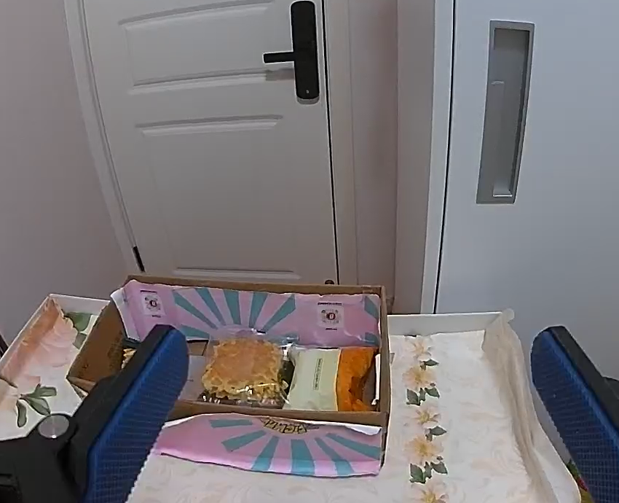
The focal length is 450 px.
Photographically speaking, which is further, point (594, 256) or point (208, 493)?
point (594, 256)

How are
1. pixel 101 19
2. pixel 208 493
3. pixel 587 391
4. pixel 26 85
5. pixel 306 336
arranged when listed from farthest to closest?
1. pixel 101 19
2. pixel 26 85
3. pixel 306 336
4. pixel 208 493
5. pixel 587 391

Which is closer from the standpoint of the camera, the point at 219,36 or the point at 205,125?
the point at 219,36

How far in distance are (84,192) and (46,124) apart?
0.286 meters

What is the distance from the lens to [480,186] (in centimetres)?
45.7

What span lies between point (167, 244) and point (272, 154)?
1.788 feet

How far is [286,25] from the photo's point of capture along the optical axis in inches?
43.20

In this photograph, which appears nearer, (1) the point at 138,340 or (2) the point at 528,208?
(2) the point at 528,208

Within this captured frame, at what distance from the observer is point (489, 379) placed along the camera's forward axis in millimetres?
474

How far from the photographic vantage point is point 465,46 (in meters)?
0.375

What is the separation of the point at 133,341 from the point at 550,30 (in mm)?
575

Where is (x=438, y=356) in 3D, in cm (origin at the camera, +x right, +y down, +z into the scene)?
(15.3, 13.0, 51.7)

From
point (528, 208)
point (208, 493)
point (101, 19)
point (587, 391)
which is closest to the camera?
point (587, 391)

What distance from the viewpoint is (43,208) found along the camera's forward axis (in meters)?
1.159

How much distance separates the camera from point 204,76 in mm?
1209

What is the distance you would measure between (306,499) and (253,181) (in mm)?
1112

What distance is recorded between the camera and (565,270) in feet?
1.674

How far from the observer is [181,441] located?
1.336 feet

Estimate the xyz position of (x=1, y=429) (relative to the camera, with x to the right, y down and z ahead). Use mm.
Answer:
(-402, 237, 444)

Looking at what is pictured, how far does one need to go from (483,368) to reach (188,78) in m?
1.124

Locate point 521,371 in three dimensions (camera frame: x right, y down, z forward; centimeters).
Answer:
(21.9, 13.1, 42.3)

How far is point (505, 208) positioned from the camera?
0.470 meters

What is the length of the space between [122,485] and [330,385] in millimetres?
367
